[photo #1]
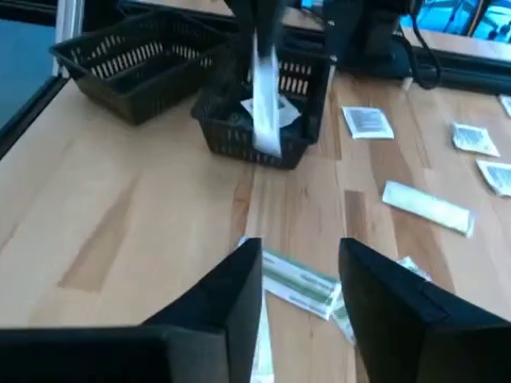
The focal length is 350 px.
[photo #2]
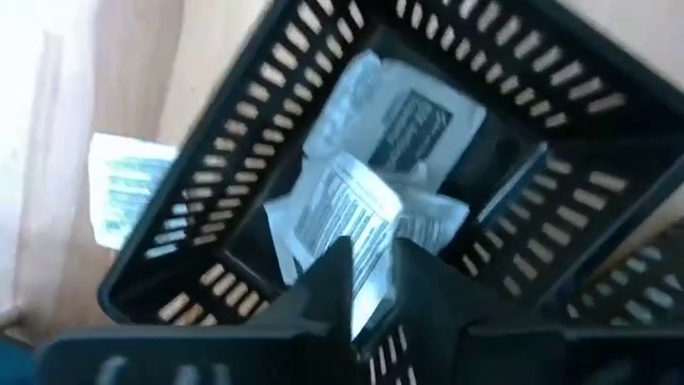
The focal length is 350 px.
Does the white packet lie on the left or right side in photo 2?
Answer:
Left.
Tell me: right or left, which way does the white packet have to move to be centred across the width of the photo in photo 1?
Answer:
Left.
